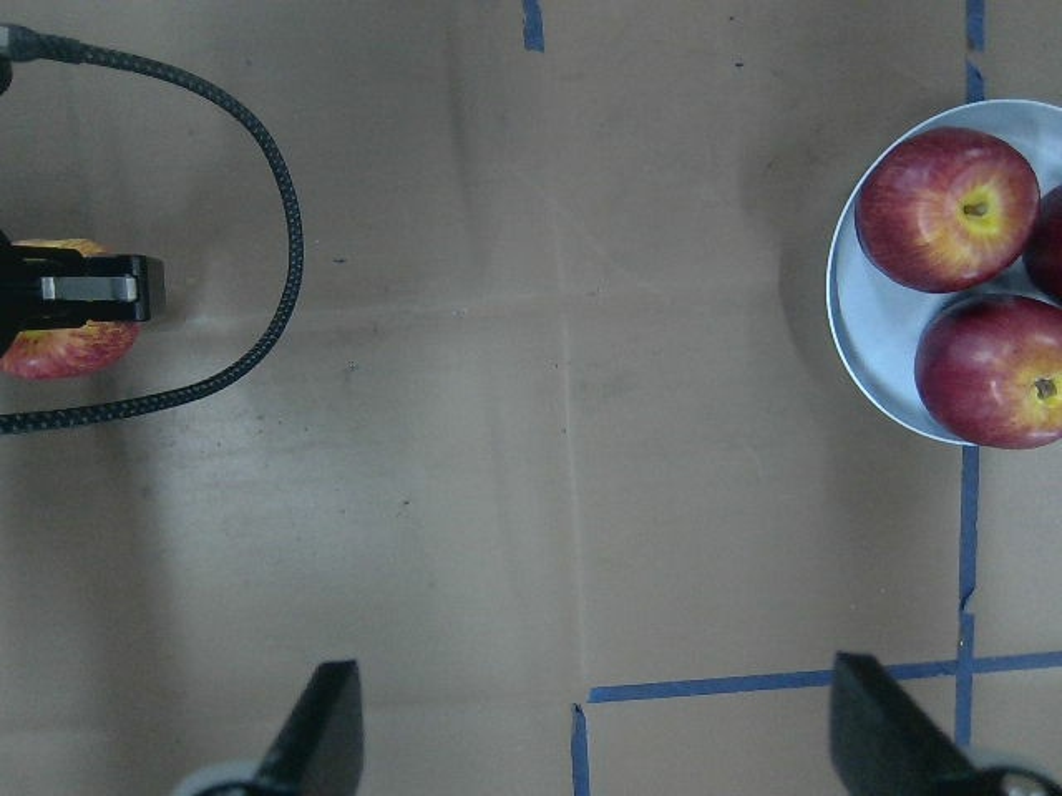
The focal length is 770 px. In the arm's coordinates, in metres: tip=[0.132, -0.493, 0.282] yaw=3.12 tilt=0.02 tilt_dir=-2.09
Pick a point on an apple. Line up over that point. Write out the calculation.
Apple: pixel (946, 208)
Where the gripper would land: (551, 452)
Gap right in the image ≈ 0.182 m
Gap up in the image ≈ 0.124 m
Image right, in the arm's axes = (cos(yaw), sin(yaw)) = (cos(3.12), sin(3.12)) = (-1.000, 0.022)
Image up, in the arm's axes = (-sin(yaw), cos(yaw)) = (-0.022, -1.000)
Move = gap right · image right + gap up · image up = 0.182 · (-1.000, 0.022) + 0.124 · (-0.022, -1.000) = (-0.185, -0.120) m
New position = tip + move = (0.132, -0.493) + (-0.185, -0.120) = (-0.053, -0.613) m
Distance to move = √((-0.185)² + (-0.120)²) = 0.221 m
Lined up already (within 0.02 m)? 0.221 ≥ 0.02, so no
